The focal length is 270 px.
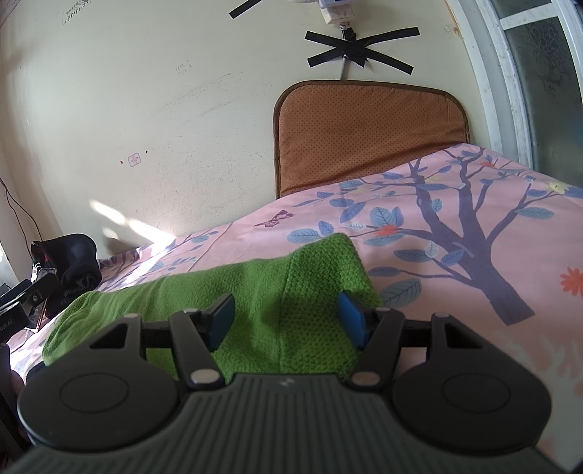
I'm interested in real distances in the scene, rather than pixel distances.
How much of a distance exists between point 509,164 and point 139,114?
2.239 feet

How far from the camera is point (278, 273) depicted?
172mm

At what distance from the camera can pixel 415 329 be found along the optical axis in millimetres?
80

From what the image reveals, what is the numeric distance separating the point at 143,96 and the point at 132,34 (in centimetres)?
16.3

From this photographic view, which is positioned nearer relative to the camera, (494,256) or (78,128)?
(494,256)

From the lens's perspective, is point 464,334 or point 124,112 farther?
point 124,112

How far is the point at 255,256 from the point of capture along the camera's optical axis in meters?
0.334

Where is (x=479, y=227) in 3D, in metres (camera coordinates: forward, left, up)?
(0.202, -0.176, 0.007)

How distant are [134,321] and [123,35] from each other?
639 mm

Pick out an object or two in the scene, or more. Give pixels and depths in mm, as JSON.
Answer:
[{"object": "pink tree-print bed sheet", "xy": [456, 226], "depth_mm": 220}, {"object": "green knitted garment", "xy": [255, 292], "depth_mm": 169}, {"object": "brown cushion", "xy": [368, 135], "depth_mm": 449}]

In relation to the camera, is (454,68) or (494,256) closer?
(494,256)

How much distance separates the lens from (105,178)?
53.7cm

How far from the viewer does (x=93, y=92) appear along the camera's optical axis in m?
0.448

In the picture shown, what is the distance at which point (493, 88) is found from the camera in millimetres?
349

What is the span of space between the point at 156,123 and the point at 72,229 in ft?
1.413

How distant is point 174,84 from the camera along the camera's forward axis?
44.4cm

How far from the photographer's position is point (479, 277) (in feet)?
0.507

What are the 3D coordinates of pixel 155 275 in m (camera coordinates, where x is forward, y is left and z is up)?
(0.407, 0.214, -0.066)
